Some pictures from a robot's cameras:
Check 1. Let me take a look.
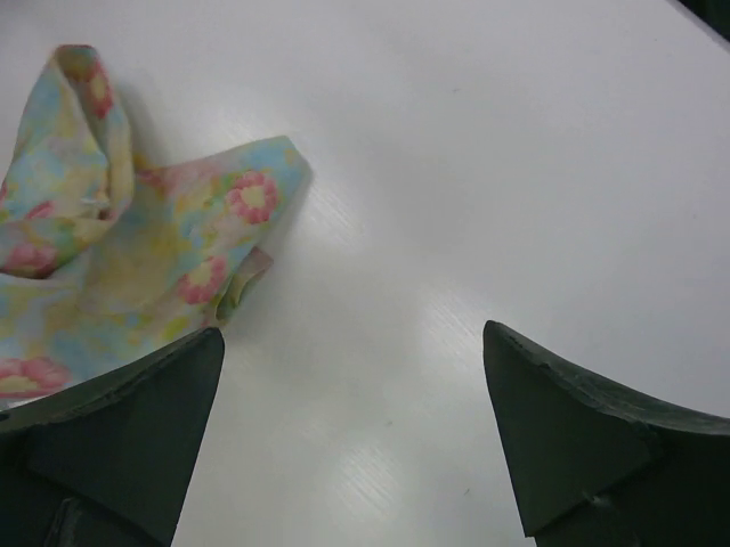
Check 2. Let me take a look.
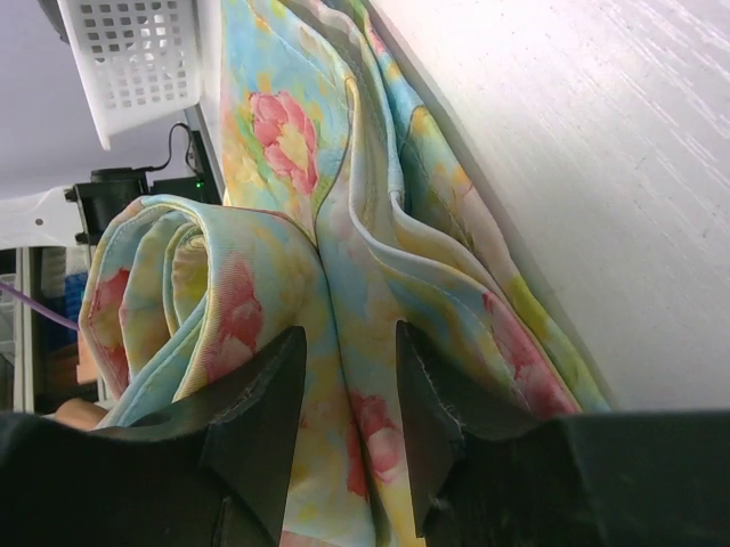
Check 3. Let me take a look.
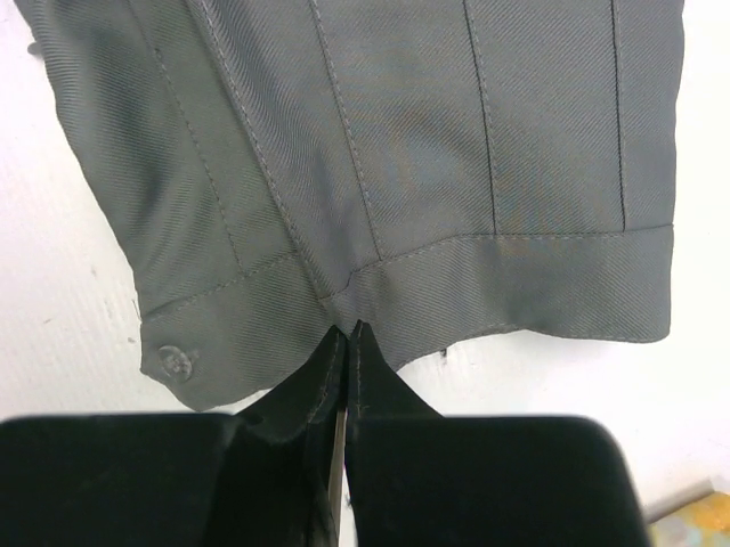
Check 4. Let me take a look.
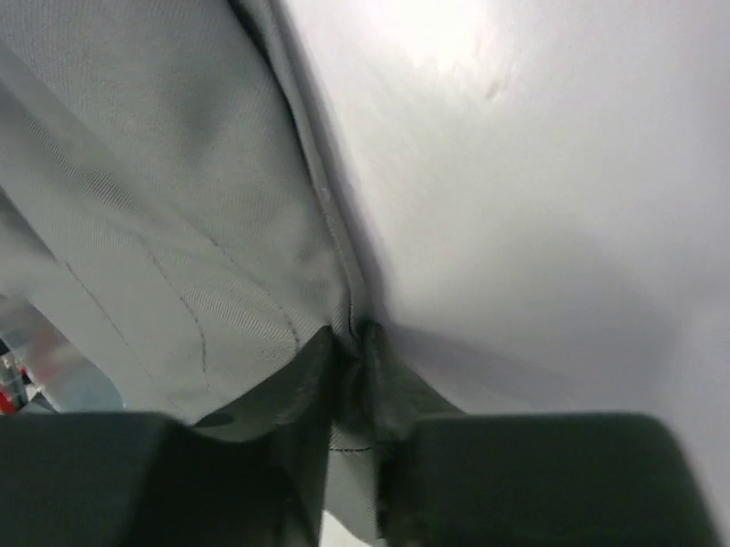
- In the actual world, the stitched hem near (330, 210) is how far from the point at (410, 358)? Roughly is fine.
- 6 cm.
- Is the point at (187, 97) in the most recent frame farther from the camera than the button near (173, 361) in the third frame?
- Nope.
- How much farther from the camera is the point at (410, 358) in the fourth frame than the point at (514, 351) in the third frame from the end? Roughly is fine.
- 5 cm.
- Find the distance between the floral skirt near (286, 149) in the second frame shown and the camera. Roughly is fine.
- 18 cm.
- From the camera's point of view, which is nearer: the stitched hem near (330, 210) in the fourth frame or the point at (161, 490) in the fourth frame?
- The point at (161, 490) in the fourth frame.
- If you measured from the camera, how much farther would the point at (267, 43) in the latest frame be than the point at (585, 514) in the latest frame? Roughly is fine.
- 9 cm.
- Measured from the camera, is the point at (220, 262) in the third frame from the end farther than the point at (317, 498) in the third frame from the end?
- Nope.
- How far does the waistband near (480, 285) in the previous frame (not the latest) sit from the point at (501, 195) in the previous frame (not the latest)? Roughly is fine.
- 3 cm.
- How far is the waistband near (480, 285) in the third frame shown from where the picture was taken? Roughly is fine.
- 15 cm.
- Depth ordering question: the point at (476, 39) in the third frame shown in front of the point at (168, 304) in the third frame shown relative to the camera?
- Yep.
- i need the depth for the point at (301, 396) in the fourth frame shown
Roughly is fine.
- 9 cm.
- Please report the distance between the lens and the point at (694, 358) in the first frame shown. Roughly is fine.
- 39 cm.
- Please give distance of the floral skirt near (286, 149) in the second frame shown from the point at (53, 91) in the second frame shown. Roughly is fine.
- 67 cm.
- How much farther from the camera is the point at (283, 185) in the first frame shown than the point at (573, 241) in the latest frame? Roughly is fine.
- 29 cm.
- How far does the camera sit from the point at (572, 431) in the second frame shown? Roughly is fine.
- 3 cm.
